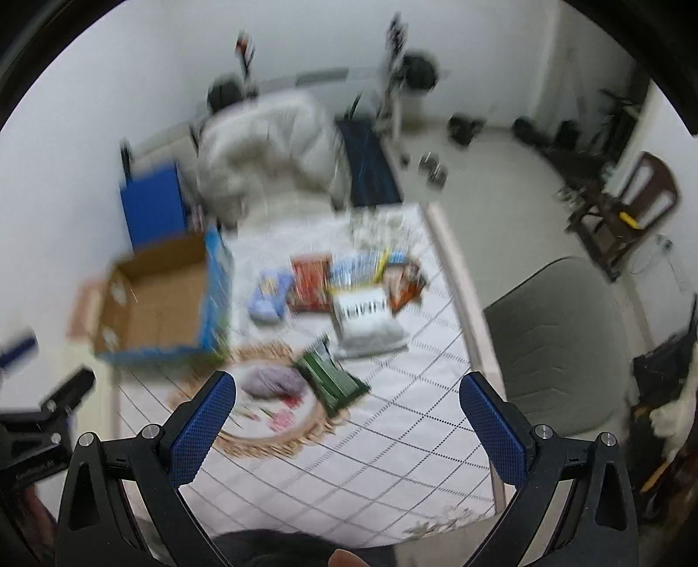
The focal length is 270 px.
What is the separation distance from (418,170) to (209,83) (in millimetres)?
1659

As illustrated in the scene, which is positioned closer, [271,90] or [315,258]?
[315,258]

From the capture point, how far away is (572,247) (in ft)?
4.516

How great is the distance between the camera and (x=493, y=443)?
8.0 centimetres

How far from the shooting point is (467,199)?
1.572 m

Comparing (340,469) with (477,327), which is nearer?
(340,469)

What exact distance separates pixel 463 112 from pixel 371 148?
110.9cm

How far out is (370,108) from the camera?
5.654 feet

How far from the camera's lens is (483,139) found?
190.3 cm

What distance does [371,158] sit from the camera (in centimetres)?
156.1

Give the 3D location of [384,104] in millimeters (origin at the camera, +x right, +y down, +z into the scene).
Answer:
(305, -1485, 1691)

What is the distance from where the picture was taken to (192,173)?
0.957 metres

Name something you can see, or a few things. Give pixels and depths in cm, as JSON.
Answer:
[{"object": "green packet", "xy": [332, 380], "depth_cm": 46.2}, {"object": "purple cloth wad", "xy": [273, 382], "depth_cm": 45.6}, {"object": "open cardboard box", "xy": [153, 305], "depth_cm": 56.6}, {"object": "white puffy coat", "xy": [262, 144], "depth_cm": 83.7}, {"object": "white pouch", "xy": [367, 321], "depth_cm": 48.4}, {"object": "blue pack", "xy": [271, 297], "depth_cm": 53.4}]

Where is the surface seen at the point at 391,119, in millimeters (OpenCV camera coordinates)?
(347, -1320, 1687)

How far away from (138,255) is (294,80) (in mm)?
1731

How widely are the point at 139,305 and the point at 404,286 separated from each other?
672mm

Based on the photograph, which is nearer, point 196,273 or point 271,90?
point 196,273

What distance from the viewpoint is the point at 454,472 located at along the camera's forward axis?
1.271ft
